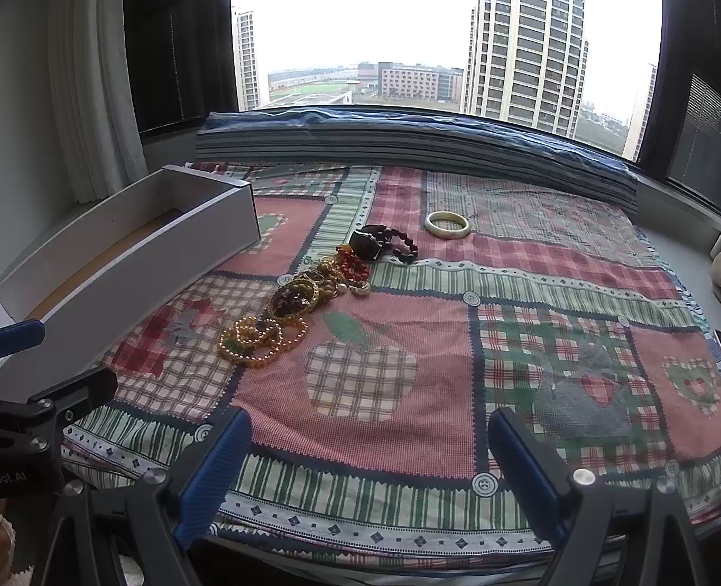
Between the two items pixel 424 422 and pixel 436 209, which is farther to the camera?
pixel 436 209

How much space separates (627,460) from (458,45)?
0.950 metres

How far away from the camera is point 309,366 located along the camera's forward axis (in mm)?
328

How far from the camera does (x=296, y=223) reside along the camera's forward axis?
0.545 m

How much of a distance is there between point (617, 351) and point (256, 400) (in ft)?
1.467

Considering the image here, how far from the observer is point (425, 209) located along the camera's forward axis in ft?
1.920

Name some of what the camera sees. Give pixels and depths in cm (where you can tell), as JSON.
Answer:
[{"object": "dark beaded bracelet", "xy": [381, 242]}, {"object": "folded blue cover", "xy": [426, 136], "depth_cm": 68.6}, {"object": "long white box", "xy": [125, 267], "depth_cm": 32.6}, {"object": "pale bangle", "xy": [446, 225]}]

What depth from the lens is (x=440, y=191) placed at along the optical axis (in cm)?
62.2

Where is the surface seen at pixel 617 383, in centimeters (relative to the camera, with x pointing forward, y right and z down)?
(28.9, 30.9, 10.2)

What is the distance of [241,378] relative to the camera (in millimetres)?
315

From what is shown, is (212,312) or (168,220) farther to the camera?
(168,220)

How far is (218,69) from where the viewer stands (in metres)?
0.747

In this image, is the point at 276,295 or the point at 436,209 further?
the point at 436,209

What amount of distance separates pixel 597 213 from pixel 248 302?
0.758 m

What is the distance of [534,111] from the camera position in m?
0.710

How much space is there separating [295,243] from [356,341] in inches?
8.69

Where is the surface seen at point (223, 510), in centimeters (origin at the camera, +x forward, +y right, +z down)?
(20.7, -11.6, 17.7)

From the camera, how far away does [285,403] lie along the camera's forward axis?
0.292 meters
